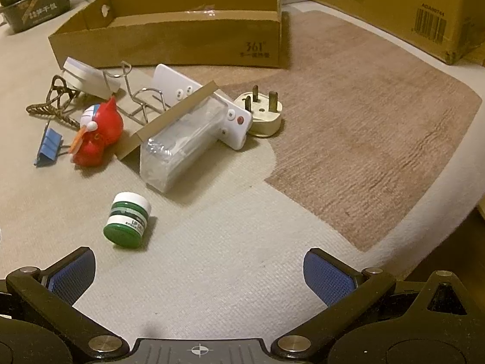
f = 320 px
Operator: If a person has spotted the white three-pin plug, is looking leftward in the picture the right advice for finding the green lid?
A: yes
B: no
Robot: A
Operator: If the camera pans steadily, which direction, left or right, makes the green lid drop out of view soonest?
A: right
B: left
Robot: A
